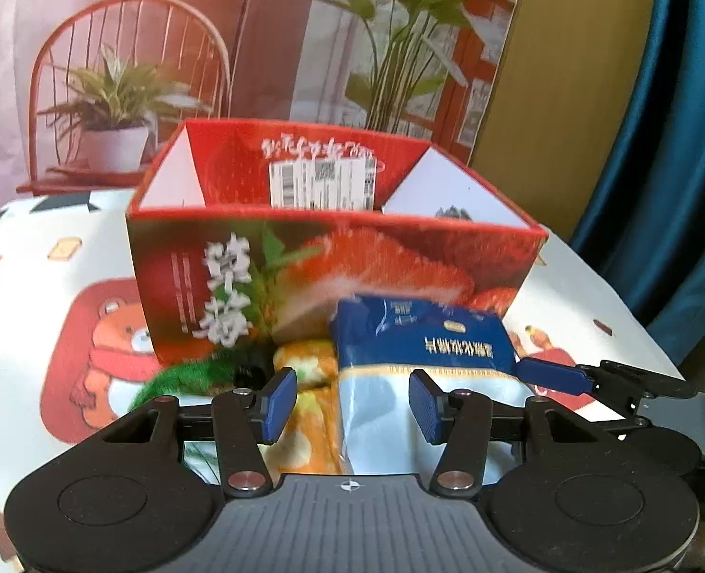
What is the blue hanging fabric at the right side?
Curtain
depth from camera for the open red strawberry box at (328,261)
0.218 metres
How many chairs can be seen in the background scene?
One chair
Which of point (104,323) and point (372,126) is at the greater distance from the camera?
point (372,126)
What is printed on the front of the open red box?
Strawberries and white flowers
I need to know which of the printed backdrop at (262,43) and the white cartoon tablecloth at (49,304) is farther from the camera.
the printed backdrop
